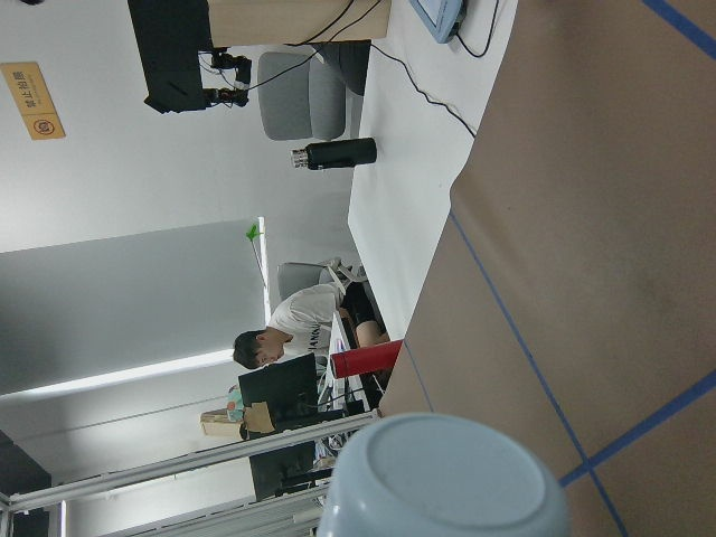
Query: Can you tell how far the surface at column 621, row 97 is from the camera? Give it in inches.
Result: 17.6
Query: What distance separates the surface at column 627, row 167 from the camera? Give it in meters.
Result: 0.454
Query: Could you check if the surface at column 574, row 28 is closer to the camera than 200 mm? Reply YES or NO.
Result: NO
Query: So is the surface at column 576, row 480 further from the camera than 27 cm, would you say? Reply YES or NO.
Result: YES
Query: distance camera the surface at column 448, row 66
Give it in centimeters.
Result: 95.3
